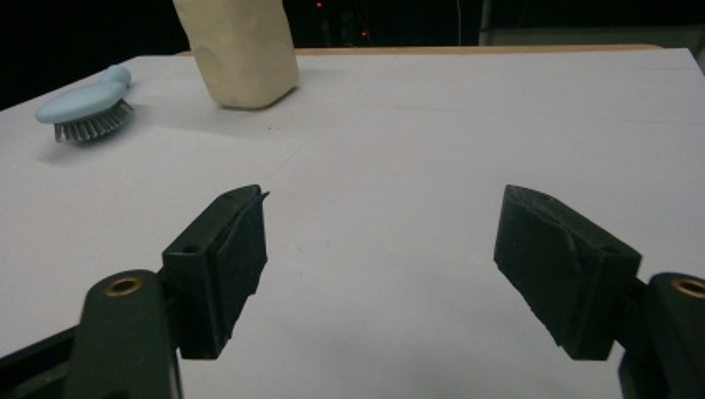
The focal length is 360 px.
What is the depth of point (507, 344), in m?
0.142
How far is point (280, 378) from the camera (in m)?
0.144
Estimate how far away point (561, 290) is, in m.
0.075
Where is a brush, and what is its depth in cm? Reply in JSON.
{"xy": [88, 112], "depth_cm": 33.6}
